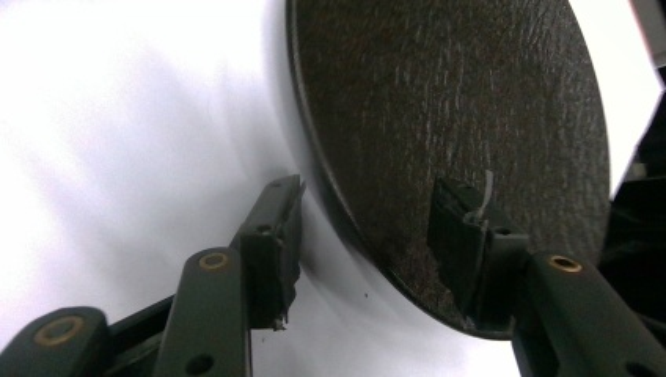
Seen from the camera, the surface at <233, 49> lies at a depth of 11.2 cm.
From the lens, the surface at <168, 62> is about 10.1 cm away.
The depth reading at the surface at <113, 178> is 9.1 cm.
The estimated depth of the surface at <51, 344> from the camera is 4.9 cm.
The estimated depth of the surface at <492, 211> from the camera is 8.0 cm.
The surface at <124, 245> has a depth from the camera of 9.0 cm.
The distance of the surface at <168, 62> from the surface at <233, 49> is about 2.1 cm.
